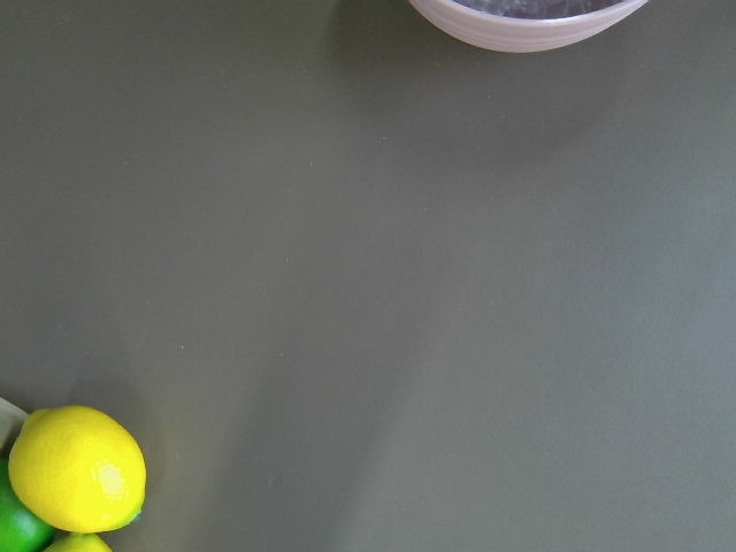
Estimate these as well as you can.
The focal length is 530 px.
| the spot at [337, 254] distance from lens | 37.0 centimetres |
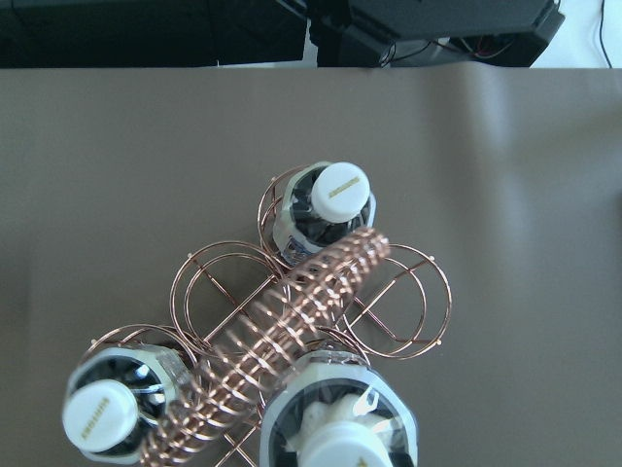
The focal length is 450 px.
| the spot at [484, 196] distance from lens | 62.1 centimetres |
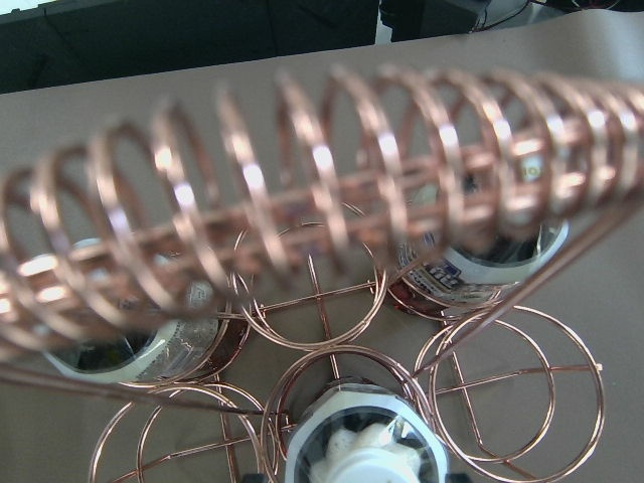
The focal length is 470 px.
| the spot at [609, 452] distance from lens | 33.2 centimetres |
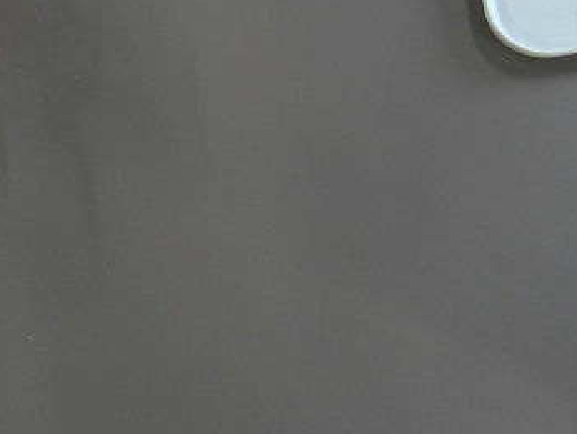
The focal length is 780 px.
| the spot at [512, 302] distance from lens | 42.6 centimetres |
